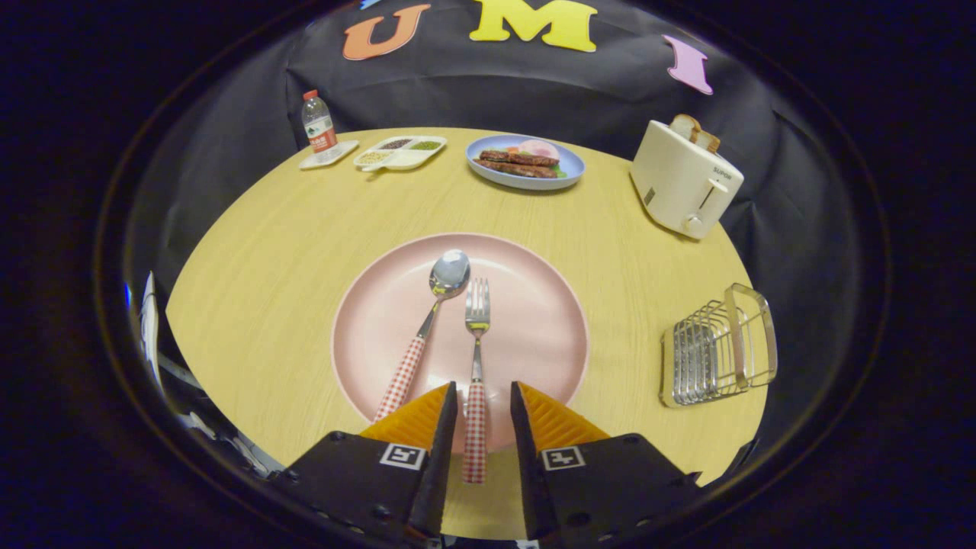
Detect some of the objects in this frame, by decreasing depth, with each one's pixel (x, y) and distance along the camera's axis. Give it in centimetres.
- blue plate: [570, 163]; 38.5 cm
- white divided dish: [402, 157]; 36.3 cm
- spoon with checkered handle: [450, 274]; 22.0 cm
- fork with checkered handle: [477, 313]; 20.7 cm
- pink plate: [537, 336]; 19.8 cm

